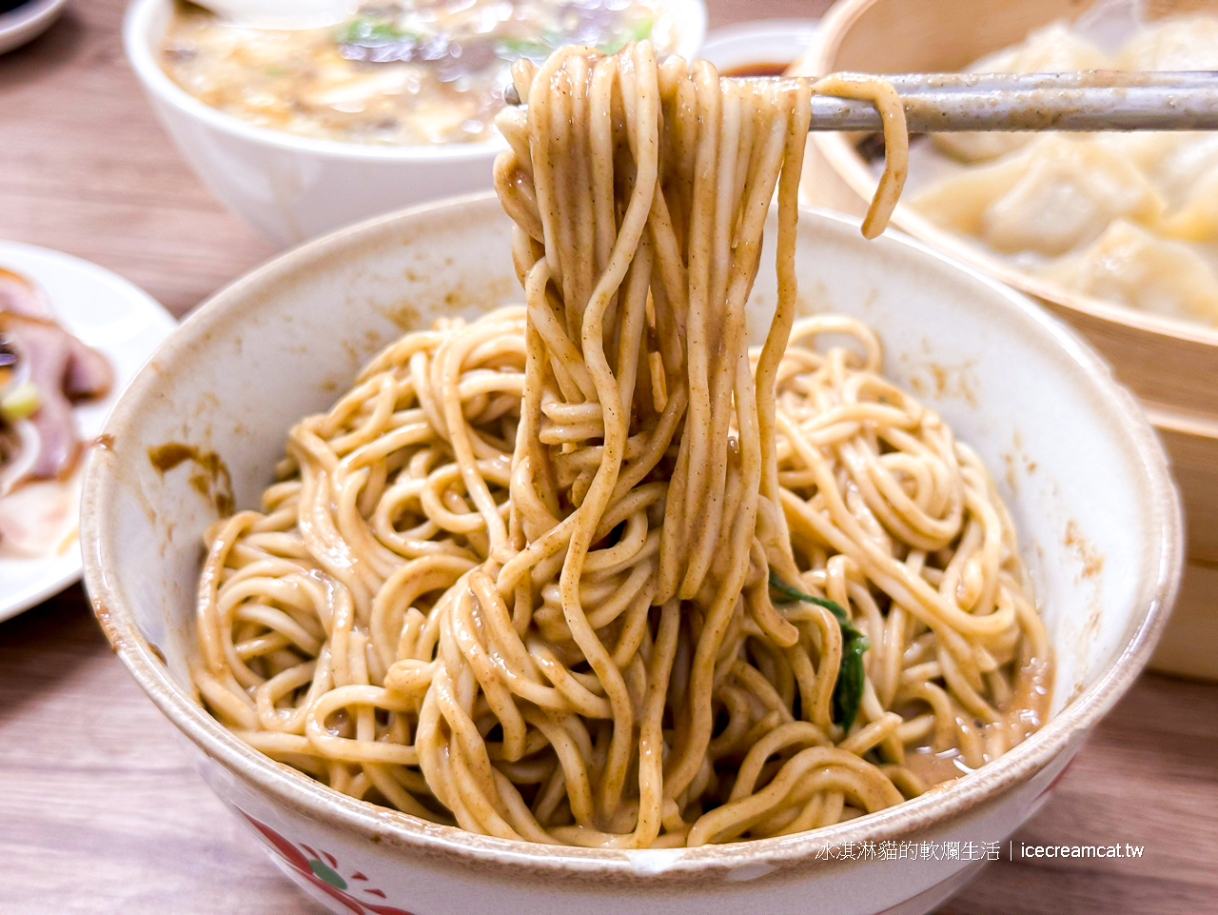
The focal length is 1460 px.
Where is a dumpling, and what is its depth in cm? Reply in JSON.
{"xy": [1043, 197], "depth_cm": 36.7}
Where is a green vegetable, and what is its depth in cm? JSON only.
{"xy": [848, 652], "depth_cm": 25.8}
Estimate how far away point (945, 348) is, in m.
0.30
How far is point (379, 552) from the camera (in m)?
0.27
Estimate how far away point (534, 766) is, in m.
0.25
